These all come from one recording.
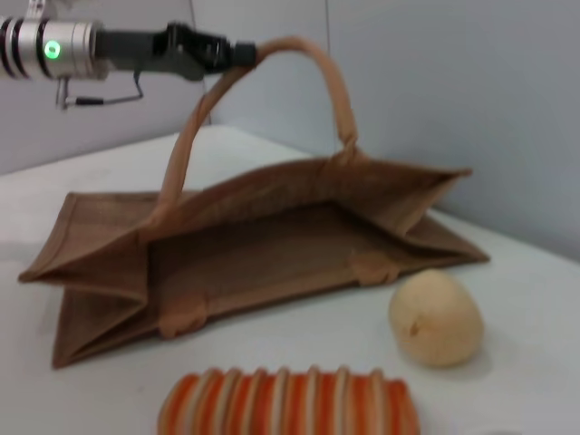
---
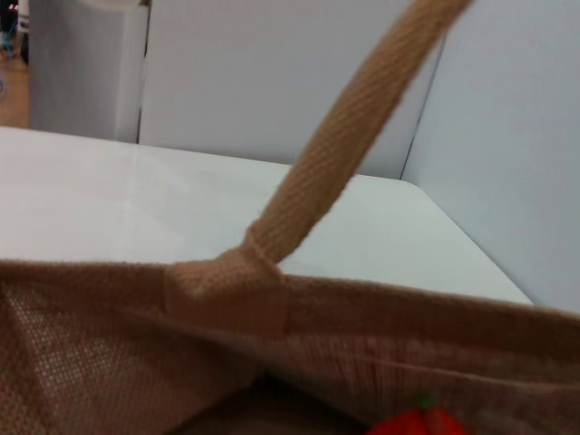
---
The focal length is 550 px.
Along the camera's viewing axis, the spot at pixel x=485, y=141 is 681 mm out.
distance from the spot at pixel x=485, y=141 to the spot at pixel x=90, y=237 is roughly 474 mm
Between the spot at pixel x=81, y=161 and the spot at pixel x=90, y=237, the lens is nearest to the spot at pixel x=90, y=237.
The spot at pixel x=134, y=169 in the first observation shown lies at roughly 855 mm from the camera.
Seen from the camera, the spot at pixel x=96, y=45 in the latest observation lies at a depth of 701 mm.
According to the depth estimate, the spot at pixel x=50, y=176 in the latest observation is 560 mm from the camera.
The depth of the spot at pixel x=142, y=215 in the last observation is 527 mm.
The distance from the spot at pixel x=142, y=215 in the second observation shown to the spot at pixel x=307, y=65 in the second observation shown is 329 mm.
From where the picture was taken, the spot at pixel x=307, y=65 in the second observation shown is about 732 mm away.
